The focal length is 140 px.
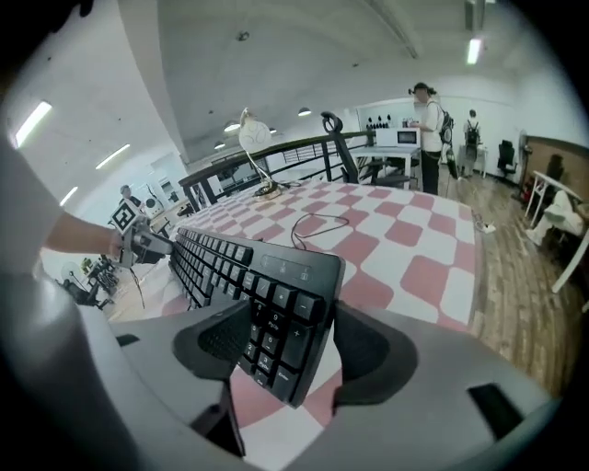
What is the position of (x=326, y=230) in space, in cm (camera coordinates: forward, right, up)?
(31.2, 7.6, 0.6)

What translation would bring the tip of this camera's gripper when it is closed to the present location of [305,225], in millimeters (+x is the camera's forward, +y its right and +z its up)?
(244, 38, 71)

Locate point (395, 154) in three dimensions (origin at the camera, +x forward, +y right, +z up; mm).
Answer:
(1205, 1128, 870)

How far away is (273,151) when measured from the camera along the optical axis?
1188mm

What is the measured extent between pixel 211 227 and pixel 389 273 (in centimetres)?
60.1

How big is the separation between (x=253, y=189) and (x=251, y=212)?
46.1 centimetres

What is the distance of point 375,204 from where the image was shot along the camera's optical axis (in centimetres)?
35.0

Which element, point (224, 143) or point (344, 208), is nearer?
point (344, 208)

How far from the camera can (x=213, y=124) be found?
13.574 feet

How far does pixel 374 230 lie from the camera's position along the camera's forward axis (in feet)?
0.88

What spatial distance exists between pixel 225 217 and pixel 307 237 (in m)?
0.44

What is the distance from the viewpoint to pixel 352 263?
21.6 cm

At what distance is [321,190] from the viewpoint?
0.54 meters

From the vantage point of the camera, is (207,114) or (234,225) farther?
(207,114)

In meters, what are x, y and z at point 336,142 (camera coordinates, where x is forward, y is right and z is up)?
(0.882, 0.316, 0.662)

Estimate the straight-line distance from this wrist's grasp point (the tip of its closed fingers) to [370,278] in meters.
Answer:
0.14

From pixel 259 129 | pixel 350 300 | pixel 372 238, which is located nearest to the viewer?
pixel 350 300

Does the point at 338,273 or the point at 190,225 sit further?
the point at 190,225

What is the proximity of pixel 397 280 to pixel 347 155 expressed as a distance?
1008 millimetres

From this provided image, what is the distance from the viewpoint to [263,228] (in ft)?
1.30

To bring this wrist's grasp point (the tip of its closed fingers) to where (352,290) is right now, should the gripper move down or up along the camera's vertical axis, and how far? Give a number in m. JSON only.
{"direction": "down", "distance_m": 0.027}

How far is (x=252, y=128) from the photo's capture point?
0.46m

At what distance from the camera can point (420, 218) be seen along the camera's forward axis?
9.89 inches

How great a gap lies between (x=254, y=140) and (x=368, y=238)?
1.742ft

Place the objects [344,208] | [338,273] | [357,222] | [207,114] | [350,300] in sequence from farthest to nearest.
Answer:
[207,114] > [344,208] > [357,222] > [350,300] > [338,273]

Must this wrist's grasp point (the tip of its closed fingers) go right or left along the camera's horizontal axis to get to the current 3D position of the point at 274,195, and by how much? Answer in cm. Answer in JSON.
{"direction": "left", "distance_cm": 7.8}

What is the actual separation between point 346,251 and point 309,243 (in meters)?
0.08
